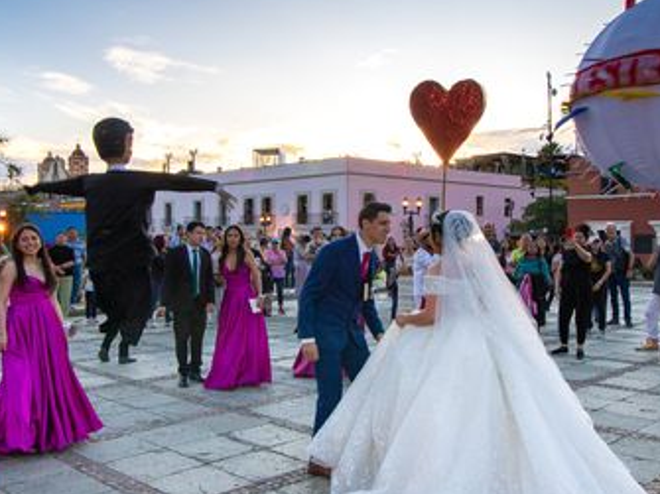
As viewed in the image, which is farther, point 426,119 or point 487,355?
point 426,119

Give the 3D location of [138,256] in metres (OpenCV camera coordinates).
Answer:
(-0.91, 0.05, 3.26)

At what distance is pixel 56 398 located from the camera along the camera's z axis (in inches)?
204

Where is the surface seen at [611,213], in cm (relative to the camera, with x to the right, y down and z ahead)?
(1454, -172, 3549)

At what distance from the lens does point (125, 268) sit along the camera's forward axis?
3247mm

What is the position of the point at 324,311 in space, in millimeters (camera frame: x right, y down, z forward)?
(-41, 433, 4531)

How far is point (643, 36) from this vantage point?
14.2 ft

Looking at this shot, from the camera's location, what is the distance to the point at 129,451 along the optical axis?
5.08 m

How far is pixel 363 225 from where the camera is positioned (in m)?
4.54

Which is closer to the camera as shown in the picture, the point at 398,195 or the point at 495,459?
the point at 495,459

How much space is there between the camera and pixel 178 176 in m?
3.40

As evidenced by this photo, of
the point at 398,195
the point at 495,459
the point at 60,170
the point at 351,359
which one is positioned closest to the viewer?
the point at 495,459

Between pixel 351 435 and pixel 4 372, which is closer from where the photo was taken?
pixel 351 435

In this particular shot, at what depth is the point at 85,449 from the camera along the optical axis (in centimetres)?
516

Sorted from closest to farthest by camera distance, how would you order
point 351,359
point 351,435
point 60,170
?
point 351,435
point 351,359
point 60,170

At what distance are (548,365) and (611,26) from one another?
8.42 ft

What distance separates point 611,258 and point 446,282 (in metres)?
9.25

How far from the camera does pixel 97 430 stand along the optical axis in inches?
214

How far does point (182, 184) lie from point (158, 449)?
2580mm

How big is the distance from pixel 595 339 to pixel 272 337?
517cm

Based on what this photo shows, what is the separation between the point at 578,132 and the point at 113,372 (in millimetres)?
5929

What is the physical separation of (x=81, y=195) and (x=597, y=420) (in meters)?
4.73

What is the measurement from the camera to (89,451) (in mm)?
5106
